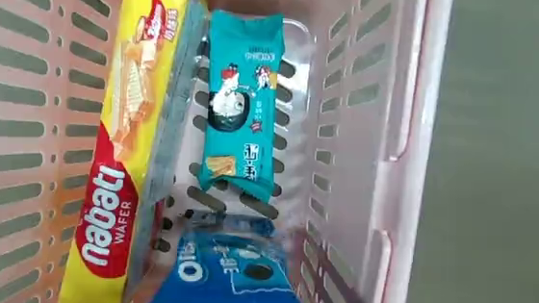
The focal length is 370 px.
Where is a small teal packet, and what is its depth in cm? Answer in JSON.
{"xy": [246, 47], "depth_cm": 24.7}
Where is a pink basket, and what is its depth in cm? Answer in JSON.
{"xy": [366, 7], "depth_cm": 18.3}
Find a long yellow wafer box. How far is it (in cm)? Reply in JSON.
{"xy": [163, 7], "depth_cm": 18.6}
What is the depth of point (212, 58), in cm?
24.9
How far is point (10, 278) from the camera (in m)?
0.192
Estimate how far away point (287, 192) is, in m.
0.290
